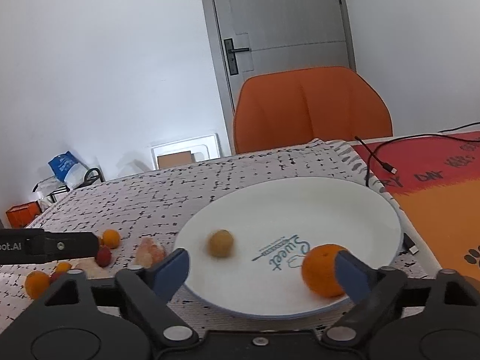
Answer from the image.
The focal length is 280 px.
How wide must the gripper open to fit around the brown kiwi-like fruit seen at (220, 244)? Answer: Best guess: 2.5 cm.
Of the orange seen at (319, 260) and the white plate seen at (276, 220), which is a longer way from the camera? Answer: The white plate sits farther back.
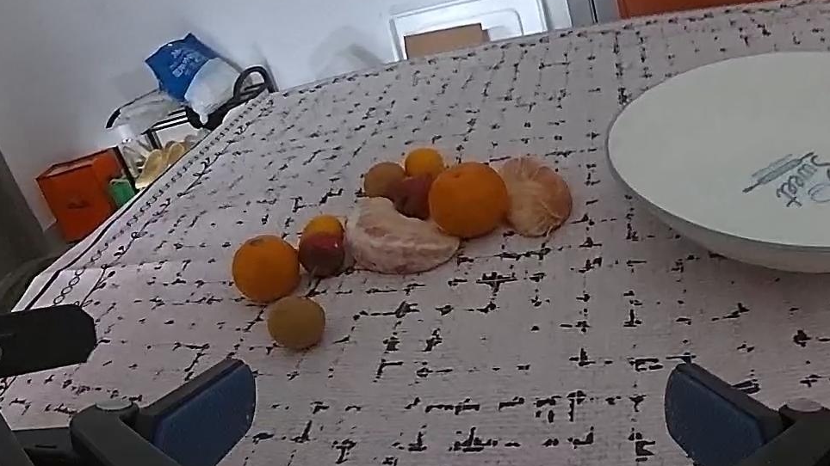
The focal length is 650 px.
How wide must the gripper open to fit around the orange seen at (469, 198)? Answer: Best guess: 4.3 cm.
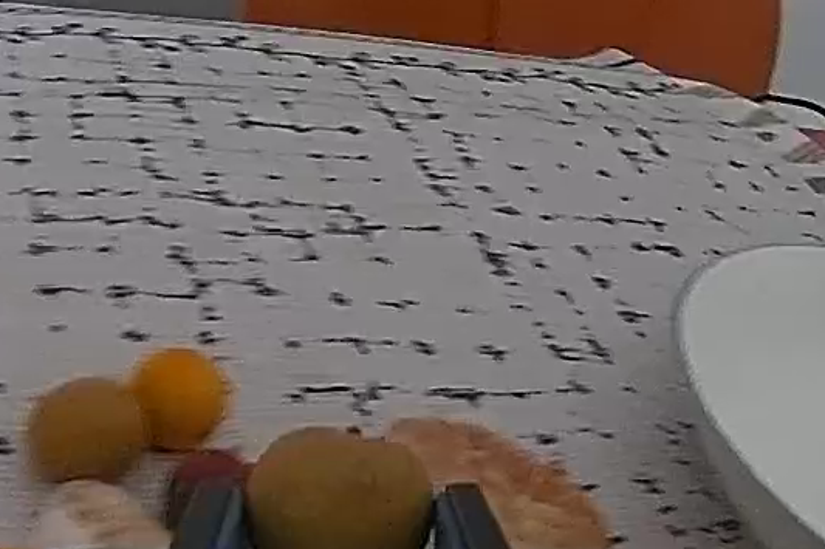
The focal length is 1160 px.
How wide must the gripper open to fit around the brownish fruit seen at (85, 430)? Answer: Best guess: 2.7 cm.
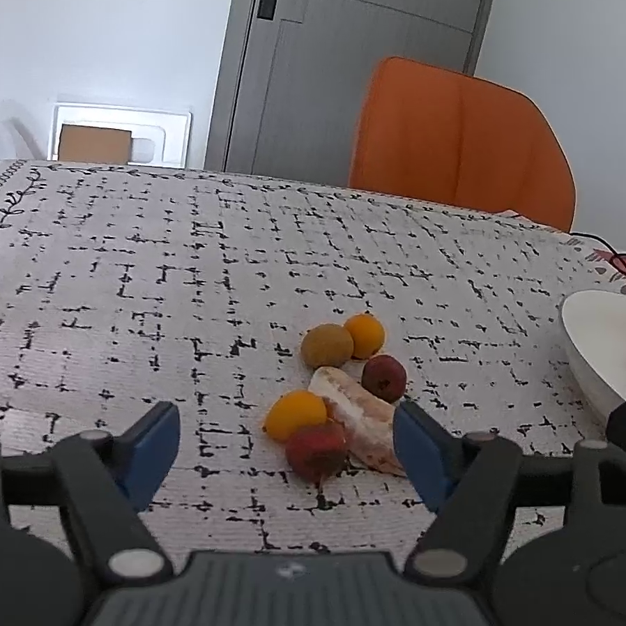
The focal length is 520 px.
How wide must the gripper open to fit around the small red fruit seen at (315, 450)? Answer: Best guess: 2.5 cm.
